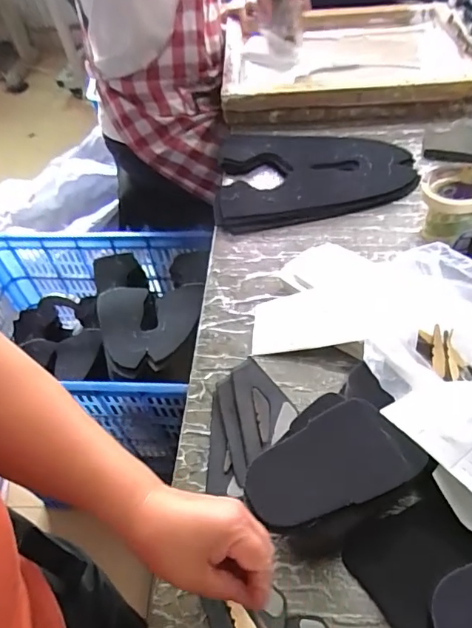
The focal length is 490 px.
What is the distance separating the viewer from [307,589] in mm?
419

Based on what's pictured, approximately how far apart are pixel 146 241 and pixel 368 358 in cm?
71.1

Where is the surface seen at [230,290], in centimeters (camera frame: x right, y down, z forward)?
(-0.4, -2.9, 70.1)

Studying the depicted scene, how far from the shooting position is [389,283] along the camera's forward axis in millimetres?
568

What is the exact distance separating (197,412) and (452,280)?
32.3cm

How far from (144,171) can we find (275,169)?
0.45 meters

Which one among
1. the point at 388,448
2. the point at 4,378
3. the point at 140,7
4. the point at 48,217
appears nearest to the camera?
the point at 4,378

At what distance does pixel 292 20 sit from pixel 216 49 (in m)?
0.17

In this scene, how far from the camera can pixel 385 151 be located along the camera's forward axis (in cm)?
86.9

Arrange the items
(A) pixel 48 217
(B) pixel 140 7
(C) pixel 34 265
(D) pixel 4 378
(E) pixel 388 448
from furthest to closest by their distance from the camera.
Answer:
(A) pixel 48 217, (C) pixel 34 265, (B) pixel 140 7, (E) pixel 388 448, (D) pixel 4 378

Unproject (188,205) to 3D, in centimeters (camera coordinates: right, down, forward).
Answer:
(-10.8, -25.5, 124.5)

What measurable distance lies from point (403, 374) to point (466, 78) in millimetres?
713

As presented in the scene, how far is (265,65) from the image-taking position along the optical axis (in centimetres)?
109.0

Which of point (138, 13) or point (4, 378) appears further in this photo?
point (138, 13)

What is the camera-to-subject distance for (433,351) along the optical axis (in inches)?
20.67

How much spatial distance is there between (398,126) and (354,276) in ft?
1.52

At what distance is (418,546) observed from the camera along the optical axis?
0.42 m

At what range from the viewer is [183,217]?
1279 millimetres

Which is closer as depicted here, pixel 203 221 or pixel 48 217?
pixel 203 221

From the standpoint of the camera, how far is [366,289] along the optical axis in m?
0.60

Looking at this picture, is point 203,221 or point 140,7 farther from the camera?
point 203,221

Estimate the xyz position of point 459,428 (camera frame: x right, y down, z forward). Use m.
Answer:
(0.219, 0.112, 0.454)

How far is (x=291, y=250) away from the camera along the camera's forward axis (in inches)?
29.14
